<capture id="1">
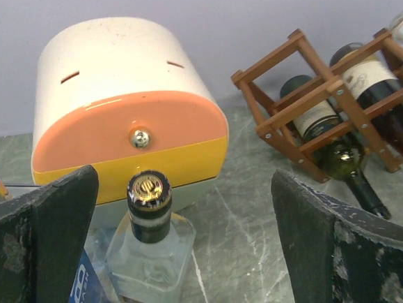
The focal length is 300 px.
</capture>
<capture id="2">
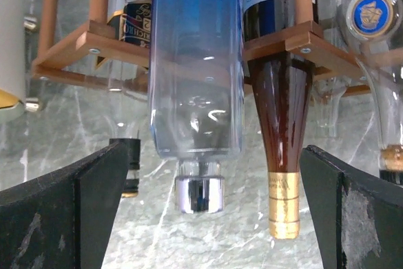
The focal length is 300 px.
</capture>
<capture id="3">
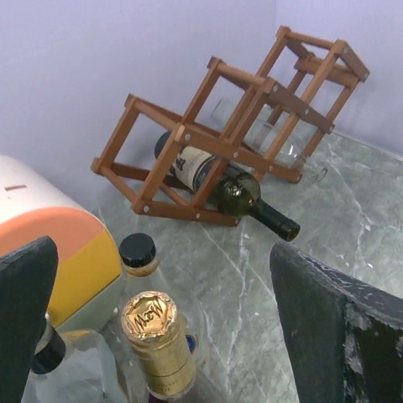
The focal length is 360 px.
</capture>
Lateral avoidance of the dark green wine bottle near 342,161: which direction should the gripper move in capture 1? Left
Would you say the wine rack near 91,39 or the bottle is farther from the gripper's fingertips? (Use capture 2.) The wine rack
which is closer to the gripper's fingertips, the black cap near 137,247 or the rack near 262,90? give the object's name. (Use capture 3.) The black cap
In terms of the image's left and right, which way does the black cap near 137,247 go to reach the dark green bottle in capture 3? Right
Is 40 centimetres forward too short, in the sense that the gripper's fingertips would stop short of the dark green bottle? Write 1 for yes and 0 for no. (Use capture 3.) 0
